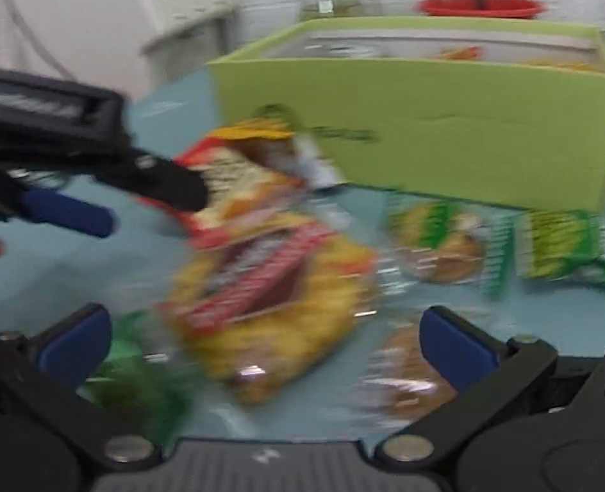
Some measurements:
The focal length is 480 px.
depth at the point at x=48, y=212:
0.226 metres
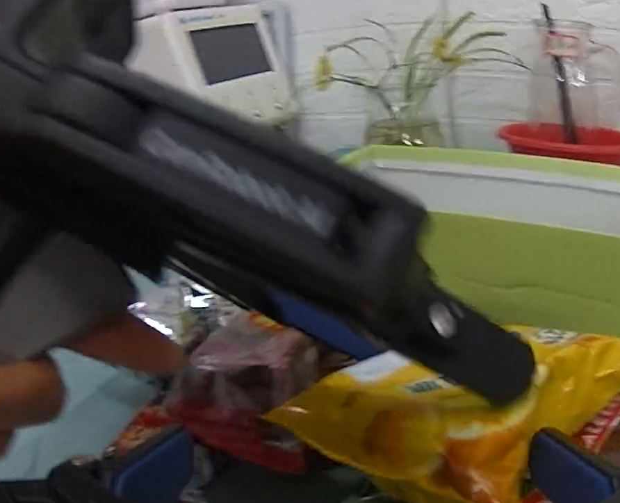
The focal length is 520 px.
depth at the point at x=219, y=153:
0.077 metres
